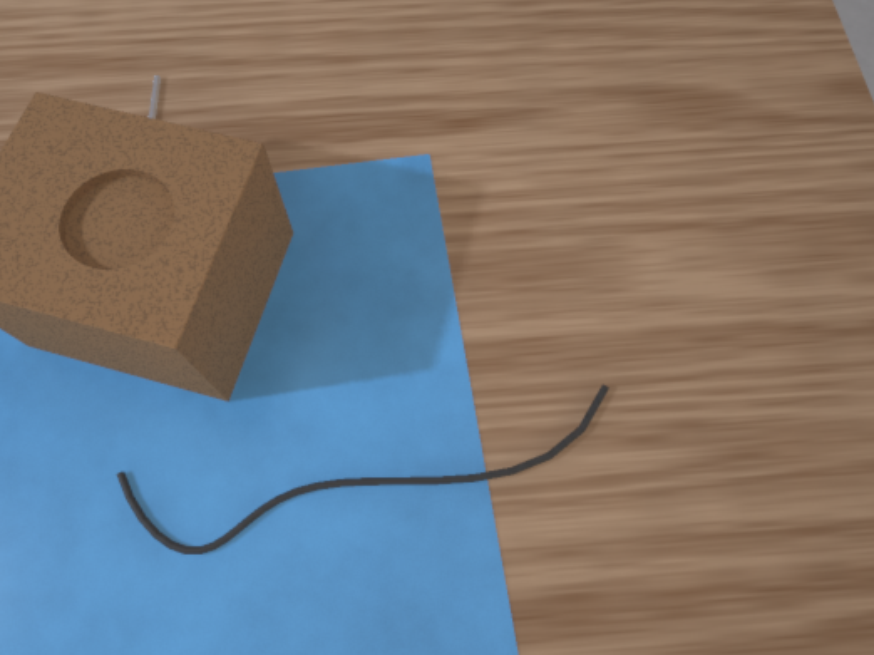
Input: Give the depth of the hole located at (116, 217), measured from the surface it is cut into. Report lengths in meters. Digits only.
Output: 0.006
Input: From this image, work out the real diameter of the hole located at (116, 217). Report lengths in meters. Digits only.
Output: 0.049
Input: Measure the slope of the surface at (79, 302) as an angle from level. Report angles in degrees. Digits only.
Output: 0
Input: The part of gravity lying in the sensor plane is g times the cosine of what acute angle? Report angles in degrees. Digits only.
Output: 68
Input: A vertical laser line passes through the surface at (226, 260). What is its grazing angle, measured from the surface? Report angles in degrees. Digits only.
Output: 0
